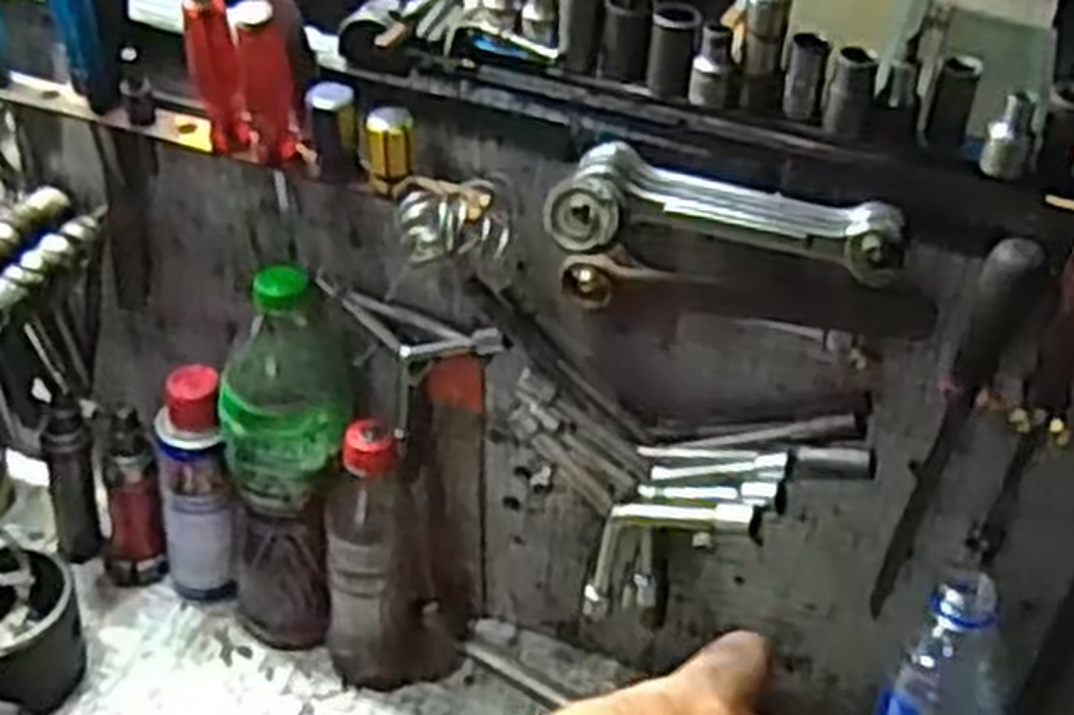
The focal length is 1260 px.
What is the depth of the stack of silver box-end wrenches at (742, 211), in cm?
60.5
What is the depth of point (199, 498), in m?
0.804
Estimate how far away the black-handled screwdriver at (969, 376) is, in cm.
63.8
